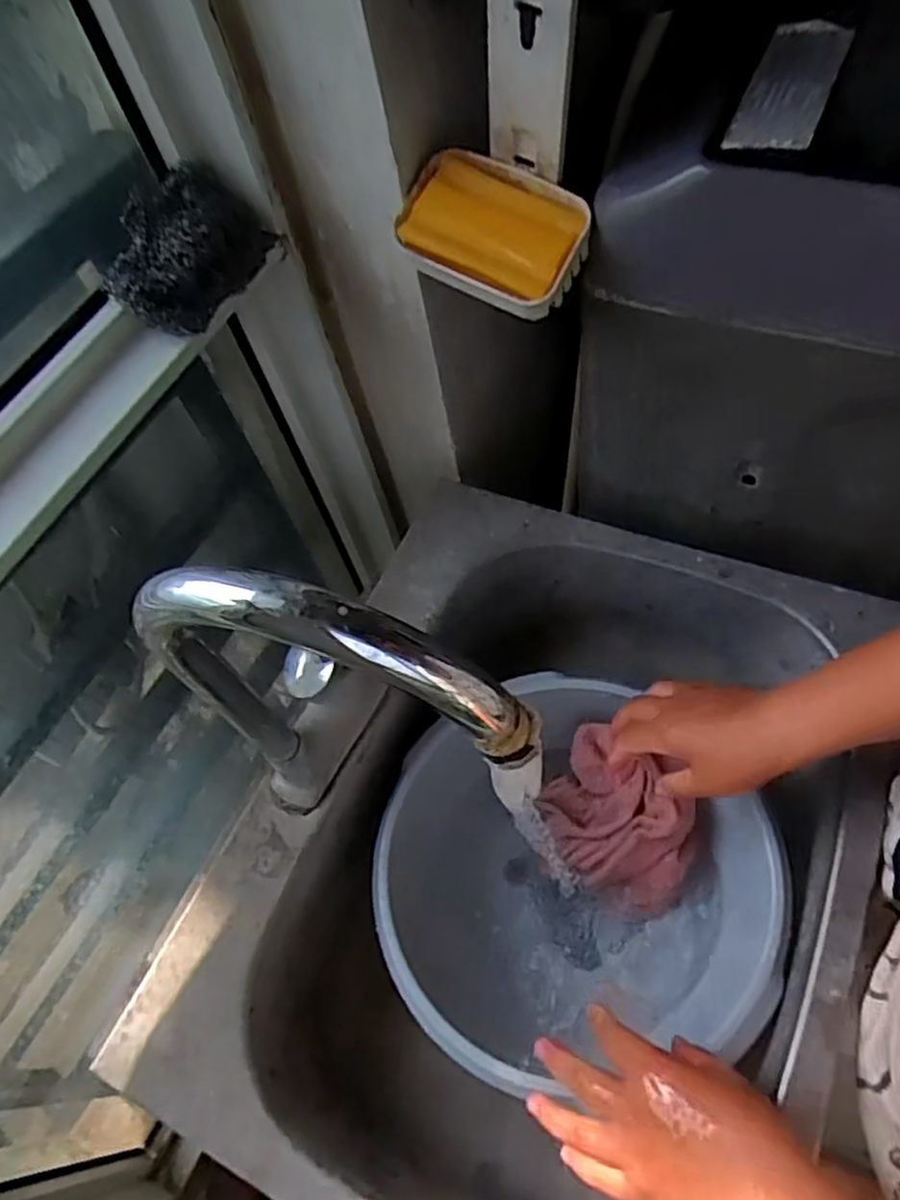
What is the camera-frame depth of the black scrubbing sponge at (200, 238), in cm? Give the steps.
Edge pixels: (235, 190), (125, 306)
Physical span across the line of sight: about 11.1 cm
Apparent span = sqrt((235 - 125)^2 + (306 - 190)^2) = 160 px
Focal length: about 730 px
Distance from the camera = focal length * physical span / apparent span = 730 * 11.1 / 160 = 50.6 cm
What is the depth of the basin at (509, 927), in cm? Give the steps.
Edge pixels: (559, 673), (559, 1095)
Physical span across the line of sight: about 32.5 cm
Apparent span = 1095 - 673 = 422 px
Distance from the camera = focal length * physical span / apparent span = 730 * 32.5 / 422 = 56.2 cm
